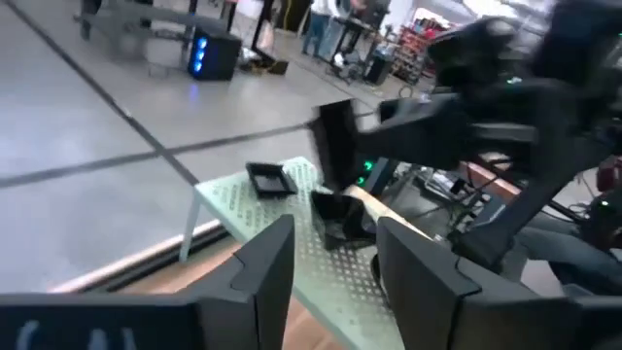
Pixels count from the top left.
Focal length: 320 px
Which of the spot at 559,262 and the spot at 533,271 is at the front, depth-wise? Tell me briefly.
Answer: The spot at 559,262.
I'd like the distance from the camera to the spot at 51,121. Answer in a sentence.
Answer: It's roughly 2.01 m from the lens.
In this image, is the spot at 69,184 over 4 m away from the camera? True or false?
Answer: False
Judging from the image, how far is the spot at 533,271 from the spot at 559,262? Tell me briefly.
Answer: roughly 0.31 m
In terms of distance to the camera, which is greater: the spot at 559,263 or the spot at 186,72? Answer in a sentence.
Answer: It's the spot at 186,72.
Need depth of the spot at 184,227 from the camera. Tell me briefly.
Answer: Close to 1.70 m.
Tell me how far it is between the spot at 51,121 and the spot at 69,184. Tell me briefly.
Answer: 0.67 m or so.
